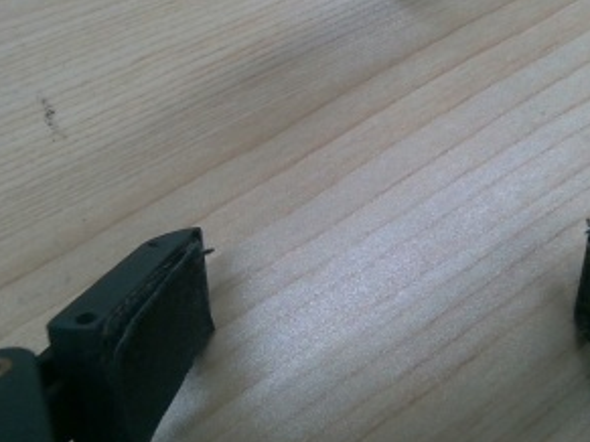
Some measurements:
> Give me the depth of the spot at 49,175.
Approximately 12.0 cm
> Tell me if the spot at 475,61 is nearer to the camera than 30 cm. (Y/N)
Y
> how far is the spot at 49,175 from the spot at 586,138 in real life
Approximately 14.1 cm
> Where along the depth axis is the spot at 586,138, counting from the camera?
Approximately 10.8 cm
